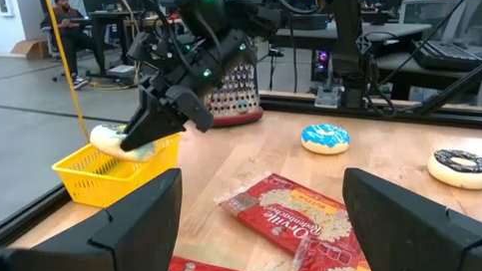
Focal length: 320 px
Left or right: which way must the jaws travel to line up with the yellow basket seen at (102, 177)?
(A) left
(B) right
(A)
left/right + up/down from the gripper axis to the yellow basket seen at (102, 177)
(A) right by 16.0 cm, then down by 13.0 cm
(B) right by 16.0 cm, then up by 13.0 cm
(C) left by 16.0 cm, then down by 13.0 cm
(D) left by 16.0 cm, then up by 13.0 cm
(C)
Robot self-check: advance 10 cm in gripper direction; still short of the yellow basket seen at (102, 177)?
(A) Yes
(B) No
(A)
